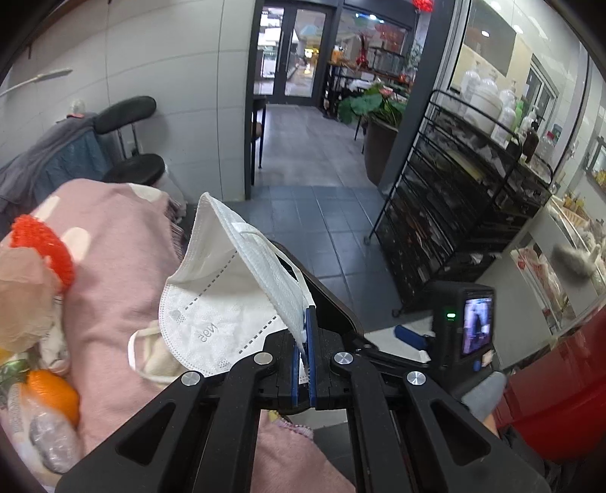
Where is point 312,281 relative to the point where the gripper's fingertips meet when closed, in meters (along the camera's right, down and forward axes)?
(0.015, 0.011, 0.265)

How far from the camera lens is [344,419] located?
663 millimetres

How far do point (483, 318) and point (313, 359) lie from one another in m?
0.153

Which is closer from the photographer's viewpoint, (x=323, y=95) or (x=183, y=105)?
(x=183, y=105)

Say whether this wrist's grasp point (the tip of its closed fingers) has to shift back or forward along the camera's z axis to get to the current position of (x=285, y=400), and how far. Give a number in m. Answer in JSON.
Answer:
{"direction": "back", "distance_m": 0.067}

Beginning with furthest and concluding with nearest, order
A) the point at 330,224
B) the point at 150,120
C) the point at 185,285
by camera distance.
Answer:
the point at 330,224
the point at 150,120
the point at 185,285

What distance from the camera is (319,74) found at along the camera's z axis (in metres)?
3.097

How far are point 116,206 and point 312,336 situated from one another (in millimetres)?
279

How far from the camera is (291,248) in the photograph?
3.801 ft

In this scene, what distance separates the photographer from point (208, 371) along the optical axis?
4.72 inches

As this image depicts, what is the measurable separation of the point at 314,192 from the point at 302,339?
1.489 m

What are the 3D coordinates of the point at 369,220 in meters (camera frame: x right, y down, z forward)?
(0.399, -0.212, 1.385)

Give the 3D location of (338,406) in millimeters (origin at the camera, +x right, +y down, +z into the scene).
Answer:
(11, 50, 64)

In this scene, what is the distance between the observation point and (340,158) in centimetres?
223.9

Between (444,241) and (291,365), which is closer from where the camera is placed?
(291,365)

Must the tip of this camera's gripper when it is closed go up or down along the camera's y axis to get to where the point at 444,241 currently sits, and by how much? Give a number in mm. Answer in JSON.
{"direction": "up", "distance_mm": 82}

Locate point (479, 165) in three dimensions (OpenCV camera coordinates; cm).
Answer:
(54.3, -27.7, 53.0)

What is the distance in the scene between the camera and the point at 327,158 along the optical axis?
218.5 cm

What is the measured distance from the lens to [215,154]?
3.508 ft

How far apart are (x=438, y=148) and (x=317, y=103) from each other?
146.92 inches

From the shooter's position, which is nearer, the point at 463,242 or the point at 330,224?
the point at 463,242

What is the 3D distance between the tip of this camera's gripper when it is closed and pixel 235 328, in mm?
46

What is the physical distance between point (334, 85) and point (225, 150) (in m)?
3.224

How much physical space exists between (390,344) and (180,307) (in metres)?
0.922

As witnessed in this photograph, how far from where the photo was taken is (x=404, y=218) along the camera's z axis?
0.944 m

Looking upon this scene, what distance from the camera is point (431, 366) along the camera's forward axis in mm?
140

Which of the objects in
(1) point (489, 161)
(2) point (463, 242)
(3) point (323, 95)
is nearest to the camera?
(1) point (489, 161)
